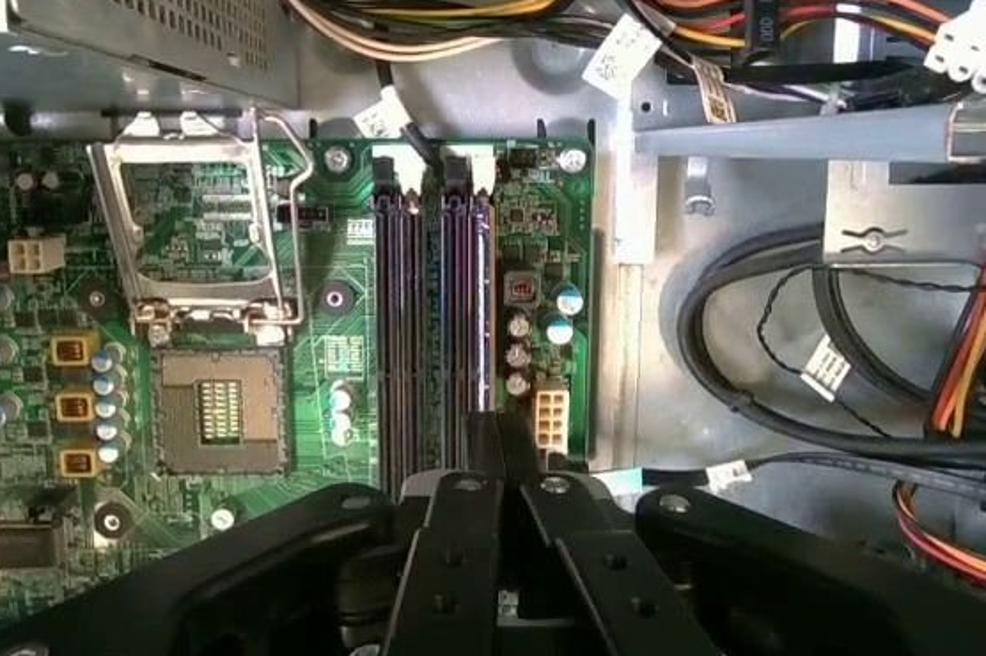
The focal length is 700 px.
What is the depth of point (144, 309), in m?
0.214
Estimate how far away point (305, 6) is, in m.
0.197
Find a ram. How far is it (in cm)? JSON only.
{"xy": [485, 325], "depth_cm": 21.2}
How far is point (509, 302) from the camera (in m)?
0.215
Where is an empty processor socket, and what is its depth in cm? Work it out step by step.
Position in the image: (217, 405)
Endpoints: (158, 412), (282, 412)
Apparent size = 282 - 158 = 124 px
Actual size: about 4.0 cm
Distance from the camera = focal length * actual size / apparent size = 700 * 4.0 / 124 = 22.6 cm
